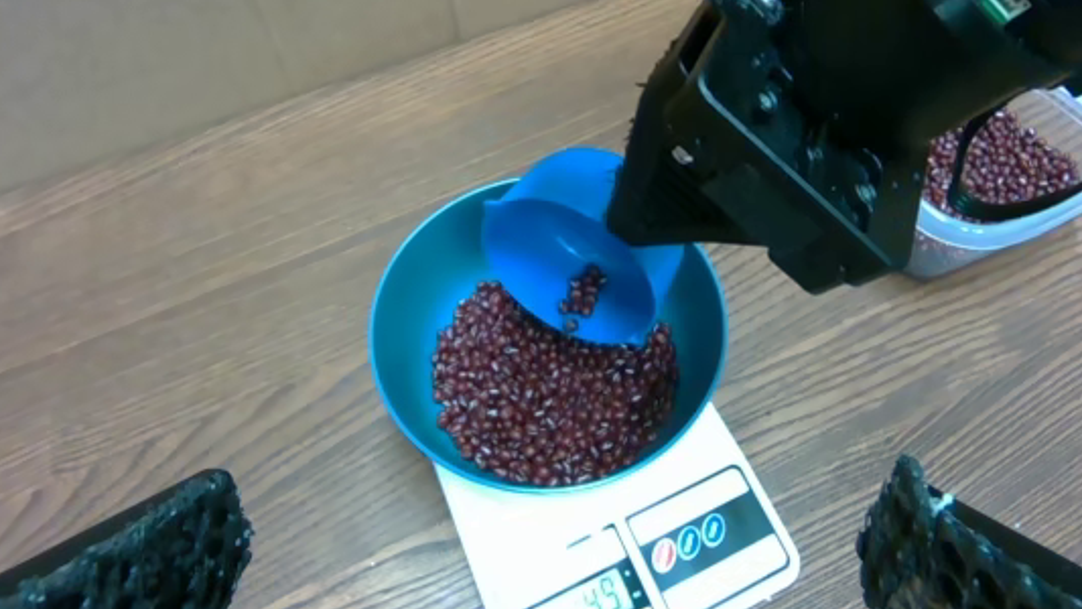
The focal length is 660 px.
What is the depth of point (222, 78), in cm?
51.1
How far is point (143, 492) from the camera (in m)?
0.37
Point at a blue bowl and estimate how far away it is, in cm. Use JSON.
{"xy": [437, 271], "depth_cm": 35.8}
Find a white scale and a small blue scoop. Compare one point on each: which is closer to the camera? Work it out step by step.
White scale: pixel (636, 559), depth ≈ 32.9 cm
Small blue scoop: pixel (547, 236), depth ≈ 29.5 cm
Compare the depths: 29.5 < 32.9
Closer to the camera: small blue scoop
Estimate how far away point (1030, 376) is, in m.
0.40
